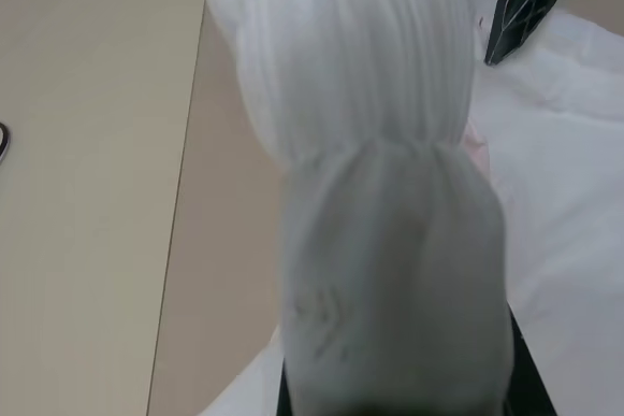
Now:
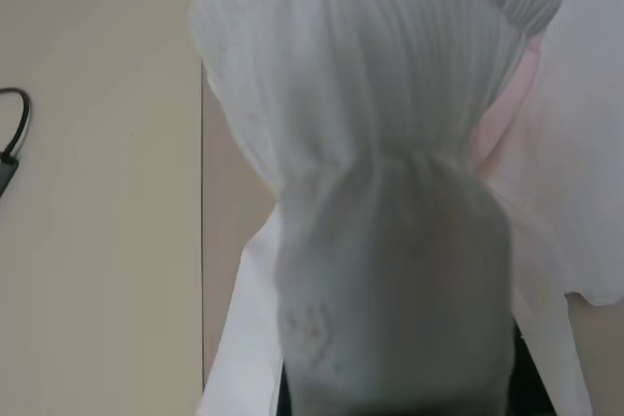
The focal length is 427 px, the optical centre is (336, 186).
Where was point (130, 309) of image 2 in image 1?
[86, 337]
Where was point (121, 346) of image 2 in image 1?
[71, 373]
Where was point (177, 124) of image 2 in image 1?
[159, 174]
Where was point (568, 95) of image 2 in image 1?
hidden
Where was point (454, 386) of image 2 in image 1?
on the gripper
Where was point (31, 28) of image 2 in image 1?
[24, 68]
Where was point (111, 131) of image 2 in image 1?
[91, 172]
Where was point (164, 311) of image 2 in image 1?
[122, 340]
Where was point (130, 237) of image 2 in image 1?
[97, 270]
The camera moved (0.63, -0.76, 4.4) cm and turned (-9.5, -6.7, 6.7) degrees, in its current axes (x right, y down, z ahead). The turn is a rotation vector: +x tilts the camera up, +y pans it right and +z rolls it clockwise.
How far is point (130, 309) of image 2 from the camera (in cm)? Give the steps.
Match in image 1: (86, 337)
Lens distortion: small
With the camera's turn undone = (86, 337) rotated by (9.5, 6.7, -6.7) degrees = (172, 277)
Disparity in x = 172 - 130 = 42 px
Pixels from centre = 172 - 336 = -164 px
Depth = (focal length * move right - pixels from centre * move ahead) / disparity = (427 * 0.63 - (-164) * 4.4) / 42 = (269.01 - (-721.6)) / 42 = 990.61 / 42 = 23.6 cm
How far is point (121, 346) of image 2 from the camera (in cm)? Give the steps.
Match in image 1: (71, 373)
Lens distortion: small
With the camera's turn undone = (71, 373) rotated by (9.5, 6.7, -6.7) degrees = (165, 309)
Disparity in x = 165 - 121 = 44 px
Pixels from centre = 165 - 336 = -171 px
Depth = (focal length * move right - pixels from centre * move ahead) / disparity = (427 * 0.63 - (-171) * 4.4) / 44 = (269.01 - (-752.4)) / 44 = 1021.41 / 44 = 23.2 cm
